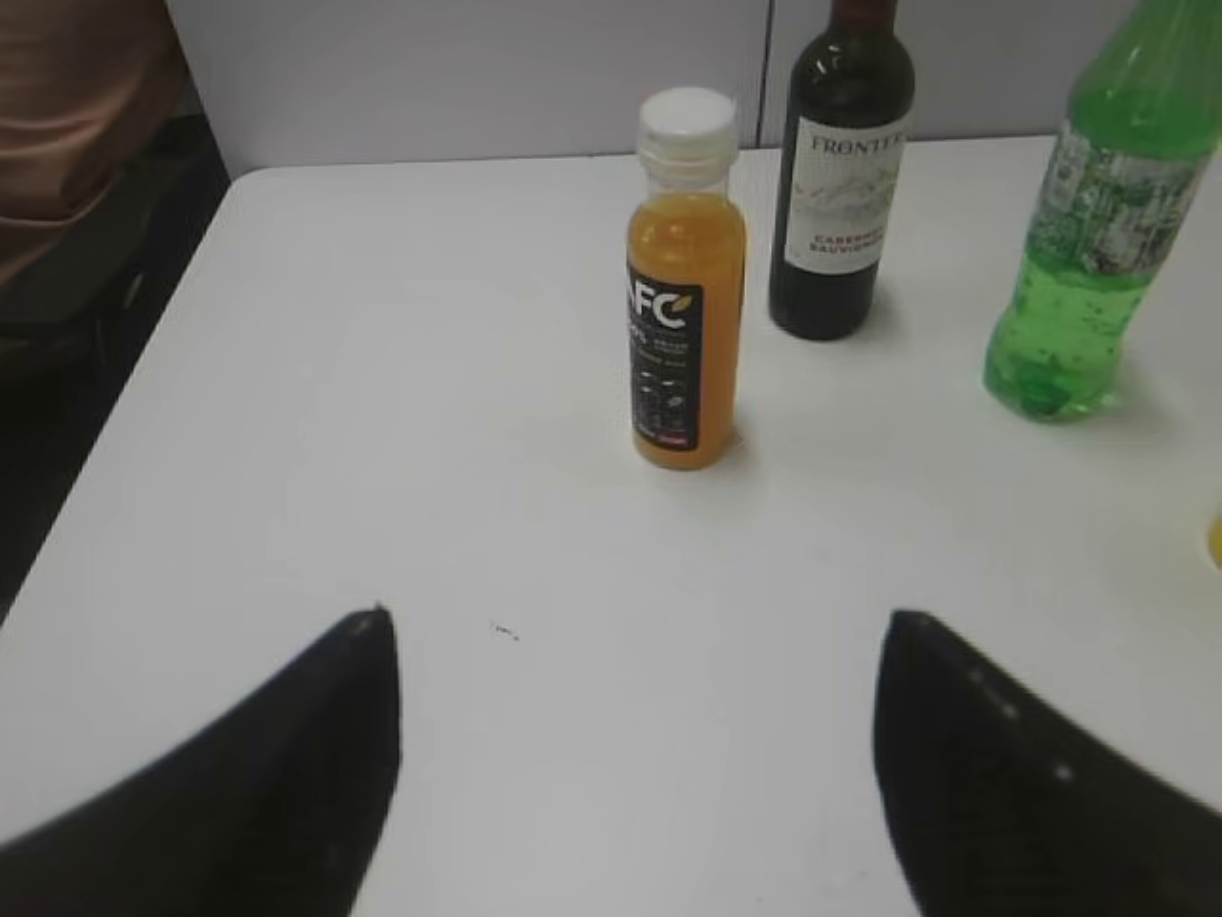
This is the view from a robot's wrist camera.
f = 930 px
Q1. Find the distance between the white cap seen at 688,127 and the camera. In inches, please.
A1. Somewhere near 13.7in.

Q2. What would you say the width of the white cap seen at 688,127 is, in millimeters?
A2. It measures about 37mm.

